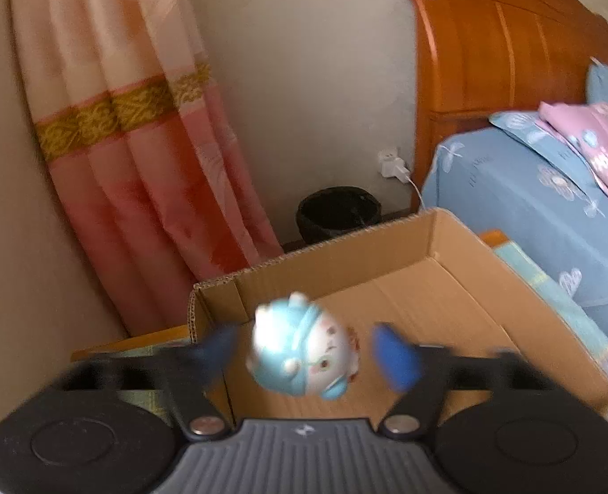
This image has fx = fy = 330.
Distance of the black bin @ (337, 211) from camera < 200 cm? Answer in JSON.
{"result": true}
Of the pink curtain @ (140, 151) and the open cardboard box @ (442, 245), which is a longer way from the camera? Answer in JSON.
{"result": "pink curtain"}
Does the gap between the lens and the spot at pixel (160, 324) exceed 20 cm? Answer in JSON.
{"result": true}
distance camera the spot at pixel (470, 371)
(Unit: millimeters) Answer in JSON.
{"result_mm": 82}
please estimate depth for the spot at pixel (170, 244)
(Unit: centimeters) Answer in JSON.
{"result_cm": 53.4}
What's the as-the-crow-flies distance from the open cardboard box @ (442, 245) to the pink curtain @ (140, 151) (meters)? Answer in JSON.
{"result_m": 0.432}
